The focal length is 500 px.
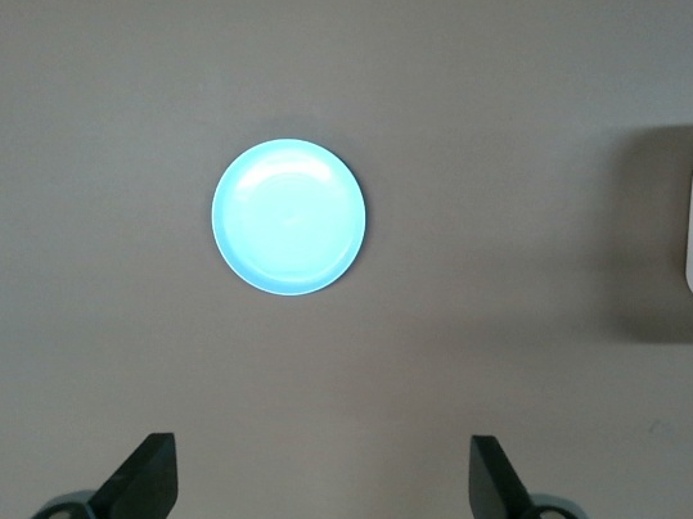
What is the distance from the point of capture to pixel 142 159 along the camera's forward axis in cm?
62.0

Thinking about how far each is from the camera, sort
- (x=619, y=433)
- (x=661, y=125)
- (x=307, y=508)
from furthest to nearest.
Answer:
(x=307, y=508) > (x=619, y=433) > (x=661, y=125)

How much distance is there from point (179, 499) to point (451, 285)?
18.52 inches

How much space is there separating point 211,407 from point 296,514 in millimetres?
186

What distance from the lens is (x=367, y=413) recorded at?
0.638 m

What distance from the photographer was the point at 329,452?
648mm

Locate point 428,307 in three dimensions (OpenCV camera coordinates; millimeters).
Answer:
(102, 60, 615)

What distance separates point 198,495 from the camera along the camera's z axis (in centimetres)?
67.1

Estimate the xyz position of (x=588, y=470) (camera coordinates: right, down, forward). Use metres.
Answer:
(0.312, 0.273, 0.625)

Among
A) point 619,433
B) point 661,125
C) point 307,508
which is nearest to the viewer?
point 661,125

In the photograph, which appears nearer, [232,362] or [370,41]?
[370,41]

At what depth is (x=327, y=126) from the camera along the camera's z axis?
1.961 ft

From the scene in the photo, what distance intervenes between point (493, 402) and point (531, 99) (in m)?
0.371

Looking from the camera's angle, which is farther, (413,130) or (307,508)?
(307,508)

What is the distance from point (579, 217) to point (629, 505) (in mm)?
383

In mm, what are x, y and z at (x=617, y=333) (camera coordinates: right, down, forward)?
(333, 91, 601)

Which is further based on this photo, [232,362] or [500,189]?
[232,362]

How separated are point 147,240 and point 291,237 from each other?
7.29 inches

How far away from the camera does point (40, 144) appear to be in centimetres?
62.7

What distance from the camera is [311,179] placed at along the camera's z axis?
599mm

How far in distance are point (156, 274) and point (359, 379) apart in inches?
11.48

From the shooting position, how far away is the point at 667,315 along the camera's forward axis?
0.594m

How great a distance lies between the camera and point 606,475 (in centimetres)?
62.4
